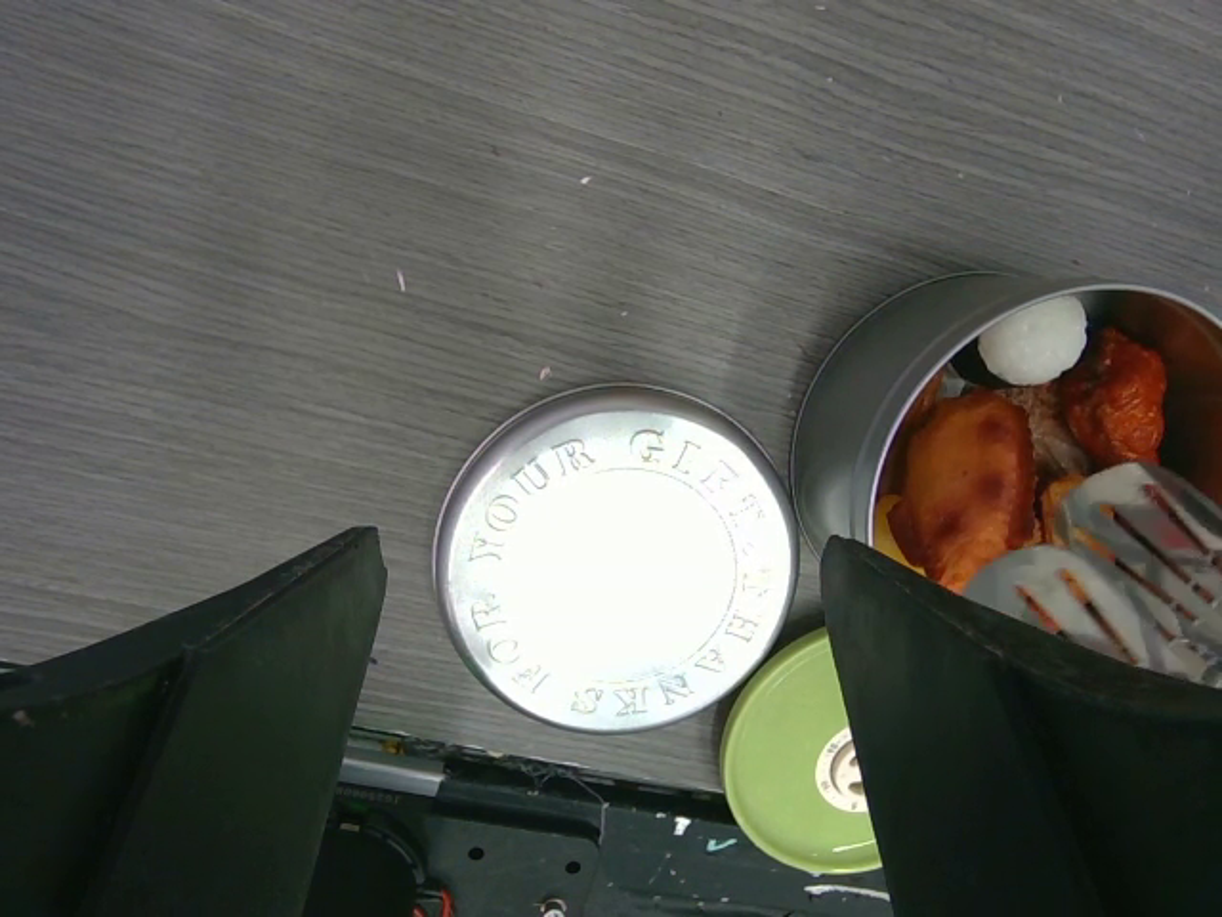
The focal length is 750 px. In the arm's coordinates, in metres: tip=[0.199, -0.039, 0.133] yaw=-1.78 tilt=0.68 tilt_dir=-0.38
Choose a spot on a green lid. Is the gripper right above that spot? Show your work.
Green lid: at (791, 774)
Going straight down, the gripper lands at: (559, 445)
Error right in the image ≈ 0.095 m
Error up in the image ≈ -0.138 m
Image right, in the arm's axes = (cos(yaw), sin(yaw)) = (cos(-1.78), sin(-1.78)) = (-0.208, -0.978)
Image up, in the arm's axes = (-sin(yaw), cos(yaw)) = (0.978, -0.208)
Move = error right * image right + error up * image up = 0.095 * (-0.208, -0.978) + (-0.138) * (0.978, -0.208) = (-0.155, -0.064) m
Goal = tip + move = (0.199, -0.039) + (-0.155, -0.064) = (0.044, -0.103) m
Length of the move = sqrt((-0.155)^2 + (-0.064)^2) = 0.168 m
Lined up (within 0.02 m)? 0.168 >= 0.02, so no
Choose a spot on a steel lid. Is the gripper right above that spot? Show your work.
Steel lid: at (617, 545)
Going straight down, the gripper lands at: (559, 445)
Error right in the image ≈ 0.020 m
Error up in the image ≈ -0.037 m
Image right, in the arm's axes = (cos(yaw), sin(yaw)) = (cos(-1.78), sin(-1.78)) = (-0.208, -0.978)
Image up, in the arm's axes = (-sin(yaw), cos(yaw)) = (0.978, -0.208)
Move = error right * image right + error up * image up = 0.020 * (-0.208, -0.978) + (-0.037) * (0.978, -0.208) = (-0.040, -0.012) m
Goal = tip + move = (0.199, -0.039) + (-0.040, -0.012) = (0.159, -0.051) m
Length of the move = sqrt((-0.040)^2 + (-0.012)^2) = 0.042 m
Lined up (within 0.02 m)? 0.042 >= 0.02, so no
